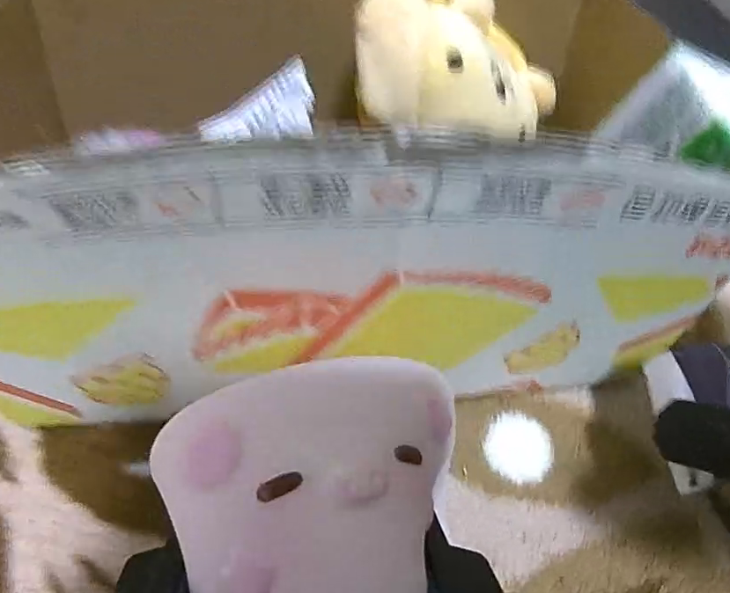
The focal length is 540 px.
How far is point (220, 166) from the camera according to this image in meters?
0.088

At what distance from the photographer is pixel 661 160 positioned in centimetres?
10.1

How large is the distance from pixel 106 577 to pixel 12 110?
16.6 centimetres

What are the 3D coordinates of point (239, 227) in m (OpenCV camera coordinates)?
(-0.023, -0.013, 0.101)

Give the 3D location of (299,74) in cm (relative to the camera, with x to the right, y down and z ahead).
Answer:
(-1.8, -6.7, 15.3)

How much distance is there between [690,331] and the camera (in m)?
0.221

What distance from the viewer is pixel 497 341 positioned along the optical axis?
0.152 meters

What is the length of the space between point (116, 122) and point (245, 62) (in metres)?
0.065

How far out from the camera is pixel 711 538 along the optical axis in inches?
6.37

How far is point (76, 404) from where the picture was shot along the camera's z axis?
145mm

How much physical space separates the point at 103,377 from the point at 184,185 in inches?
2.88

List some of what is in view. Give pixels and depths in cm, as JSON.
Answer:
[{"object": "pink squishy toy", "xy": [304, 523], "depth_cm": 7.9}, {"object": "cardboard box", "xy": [313, 267], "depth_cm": 11.4}, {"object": "yellow plush bear", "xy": [446, 55], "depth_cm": 18.0}]

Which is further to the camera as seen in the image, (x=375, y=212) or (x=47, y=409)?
(x=47, y=409)

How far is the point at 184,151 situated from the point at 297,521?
6.2 centimetres

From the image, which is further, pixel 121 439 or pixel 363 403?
pixel 121 439

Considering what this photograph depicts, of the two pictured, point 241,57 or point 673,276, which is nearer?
point 673,276

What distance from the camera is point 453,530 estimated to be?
0.156 m

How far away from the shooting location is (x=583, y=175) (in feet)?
0.338
